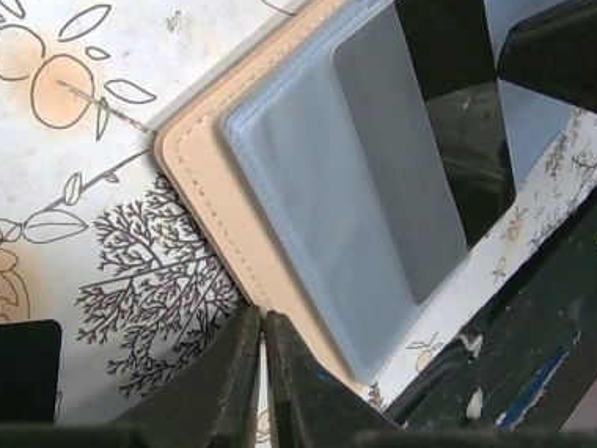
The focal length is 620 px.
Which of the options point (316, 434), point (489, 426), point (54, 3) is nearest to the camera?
point (316, 434)

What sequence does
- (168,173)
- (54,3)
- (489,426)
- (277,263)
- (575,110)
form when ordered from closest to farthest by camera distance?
(54,3) → (168,173) → (277,263) → (575,110) → (489,426)

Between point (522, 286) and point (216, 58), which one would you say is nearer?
point (216, 58)

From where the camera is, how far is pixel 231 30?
0.128 meters

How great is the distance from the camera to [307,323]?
0.520 ft

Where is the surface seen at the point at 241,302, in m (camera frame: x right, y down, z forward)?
(-0.014, 0.019, 0.148)

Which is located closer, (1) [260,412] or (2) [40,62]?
(2) [40,62]

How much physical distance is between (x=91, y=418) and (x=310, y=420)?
2.58 inches

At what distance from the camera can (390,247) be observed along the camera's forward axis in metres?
0.171

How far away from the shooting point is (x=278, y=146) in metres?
0.135

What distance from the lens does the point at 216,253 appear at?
138mm

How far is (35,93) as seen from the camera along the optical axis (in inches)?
4.04

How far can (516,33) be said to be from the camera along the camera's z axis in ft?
0.564

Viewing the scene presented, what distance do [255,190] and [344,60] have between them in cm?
3.8

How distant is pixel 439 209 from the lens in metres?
0.183

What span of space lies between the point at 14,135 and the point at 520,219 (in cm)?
19.3

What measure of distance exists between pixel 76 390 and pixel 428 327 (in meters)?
0.127

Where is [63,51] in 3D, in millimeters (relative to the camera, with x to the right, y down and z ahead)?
(-40, -30, 104)

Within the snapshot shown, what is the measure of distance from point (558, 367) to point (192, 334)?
237mm

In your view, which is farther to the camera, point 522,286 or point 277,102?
point 522,286

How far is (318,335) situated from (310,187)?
0.042 m

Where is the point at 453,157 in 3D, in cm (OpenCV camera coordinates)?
(4.5, -1.9, 18.2)

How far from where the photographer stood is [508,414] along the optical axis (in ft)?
0.941
